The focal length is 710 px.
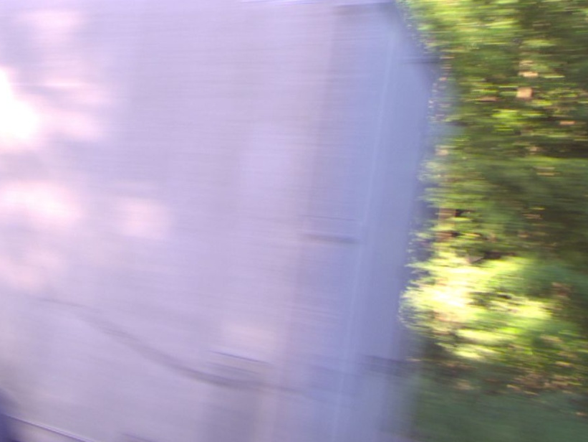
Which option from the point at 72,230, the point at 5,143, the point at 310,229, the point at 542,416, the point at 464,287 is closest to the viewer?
the point at 310,229

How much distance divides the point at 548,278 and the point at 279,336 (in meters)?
6.85

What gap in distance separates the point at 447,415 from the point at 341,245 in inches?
237

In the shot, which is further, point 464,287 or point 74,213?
point 464,287

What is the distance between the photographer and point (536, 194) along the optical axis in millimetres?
8751

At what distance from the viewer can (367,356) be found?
344 cm

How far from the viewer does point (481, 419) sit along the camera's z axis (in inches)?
340

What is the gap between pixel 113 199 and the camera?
3.20 m

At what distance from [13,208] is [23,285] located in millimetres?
389

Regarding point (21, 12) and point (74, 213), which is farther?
point (21, 12)

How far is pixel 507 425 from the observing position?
892 cm

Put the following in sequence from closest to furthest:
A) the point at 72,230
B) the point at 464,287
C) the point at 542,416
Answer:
the point at 72,230
the point at 542,416
the point at 464,287

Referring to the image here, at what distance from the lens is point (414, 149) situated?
3.86 m

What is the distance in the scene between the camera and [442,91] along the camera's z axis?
4396 millimetres

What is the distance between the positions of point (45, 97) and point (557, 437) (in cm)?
668

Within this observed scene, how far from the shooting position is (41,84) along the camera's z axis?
11.3 ft

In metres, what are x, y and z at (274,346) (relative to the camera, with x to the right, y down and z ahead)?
(-0.09, 0.48, 2.82)

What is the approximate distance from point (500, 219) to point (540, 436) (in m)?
2.43

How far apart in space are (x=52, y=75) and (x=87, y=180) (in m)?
0.58

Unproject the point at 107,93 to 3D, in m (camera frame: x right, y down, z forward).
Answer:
(-0.89, -0.59, 3.29)

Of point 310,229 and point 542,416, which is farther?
point 542,416

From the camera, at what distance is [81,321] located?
3.16m

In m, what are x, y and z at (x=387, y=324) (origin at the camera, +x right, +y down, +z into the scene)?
(0.46, 0.51, 3.76)
